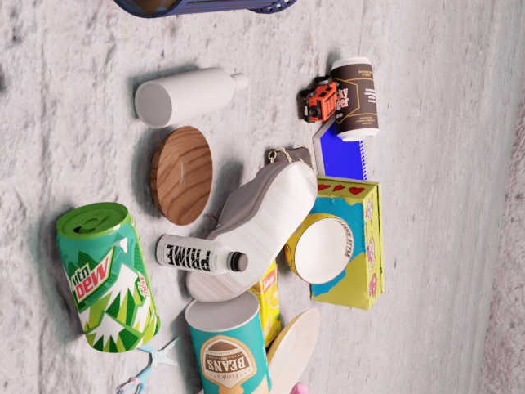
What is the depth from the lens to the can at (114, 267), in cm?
78.7
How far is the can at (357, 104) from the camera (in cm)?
127.4
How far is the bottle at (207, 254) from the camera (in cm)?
91.2
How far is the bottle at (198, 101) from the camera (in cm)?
90.6
